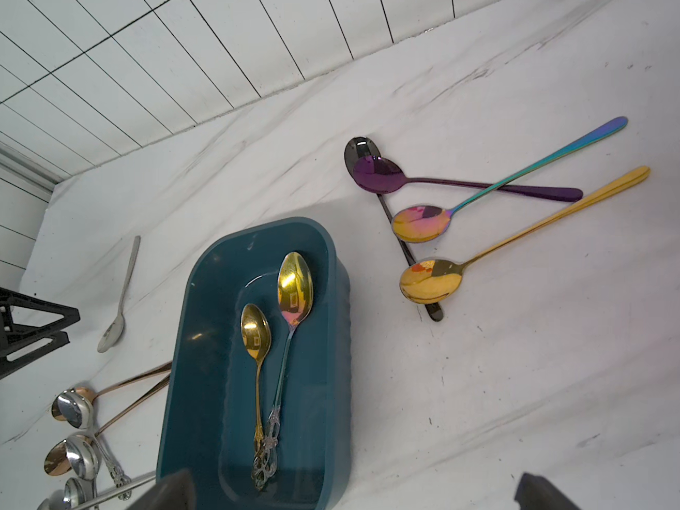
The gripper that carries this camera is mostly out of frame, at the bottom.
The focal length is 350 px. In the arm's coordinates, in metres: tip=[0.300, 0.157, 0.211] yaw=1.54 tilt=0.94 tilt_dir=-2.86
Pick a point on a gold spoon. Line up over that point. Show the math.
Gold spoon: pixel (296, 291)
Where the gripper would land: (453, 474)
Error right in the image: about -0.128 m
Error up in the image: about 0.146 m
Image right, in the arm's axes = (cos(yaw), sin(yaw)) = (cos(1.54), sin(1.54)) = (0.031, 1.000)
Image up, in the arm's axes = (-sin(yaw), cos(yaw)) = (-1.000, 0.031)
Move = error right * image right + error up * image up = -0.128 * (0.031, 1.000) + 0.146 * (-1.000, 0.031) = (-0.150, -0.123) m
Target = tip + move = (0.300, 0.157) + (-0.150, -0.123) = (0.150, 0.034) m
Length of the move = sqrt((-0.150)^2 + (-0.123)^2) = 0.194 m
Lined up to begin with (within 0.02 m)? 0.194 >= 0.02, so no
